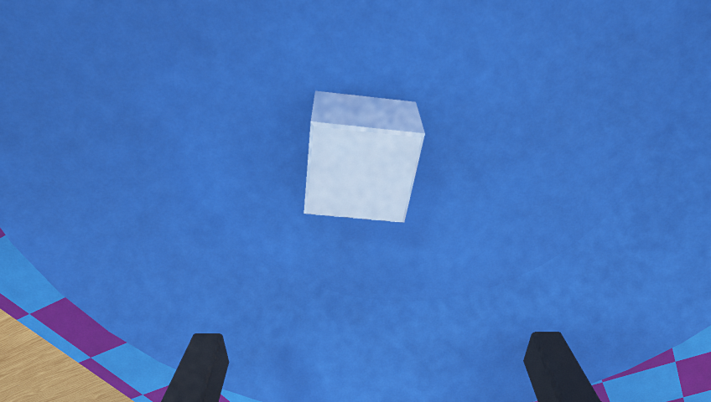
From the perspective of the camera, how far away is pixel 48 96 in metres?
0.11

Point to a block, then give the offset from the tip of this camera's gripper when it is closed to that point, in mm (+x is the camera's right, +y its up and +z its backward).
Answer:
(362,157), offset (-4, 49, 13)

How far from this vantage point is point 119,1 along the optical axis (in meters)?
0.10

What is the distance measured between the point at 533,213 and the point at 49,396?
2.16 meters

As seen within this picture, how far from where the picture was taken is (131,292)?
0.15 meters

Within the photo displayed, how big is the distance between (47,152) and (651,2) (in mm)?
153

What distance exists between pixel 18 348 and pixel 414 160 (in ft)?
6.46

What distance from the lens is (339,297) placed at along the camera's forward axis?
0.17 meters

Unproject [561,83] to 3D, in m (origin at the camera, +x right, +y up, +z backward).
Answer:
(0.054, 0.031, -0.122)

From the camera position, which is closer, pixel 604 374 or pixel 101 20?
pixel 101 20

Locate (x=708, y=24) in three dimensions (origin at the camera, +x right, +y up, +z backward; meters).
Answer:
(0.084, 0.042, -0.112)

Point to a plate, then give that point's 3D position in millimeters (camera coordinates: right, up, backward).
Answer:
[334, 309], at (-7, -39, -168)

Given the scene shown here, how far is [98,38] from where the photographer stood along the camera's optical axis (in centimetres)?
10.9

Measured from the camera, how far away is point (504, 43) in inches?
4.57

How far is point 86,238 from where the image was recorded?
136mm

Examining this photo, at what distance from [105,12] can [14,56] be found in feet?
0.07

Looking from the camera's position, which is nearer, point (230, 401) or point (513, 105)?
point (513, 105)

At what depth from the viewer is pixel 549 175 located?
13.9cm

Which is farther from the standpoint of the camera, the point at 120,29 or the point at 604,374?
the point at 604,374
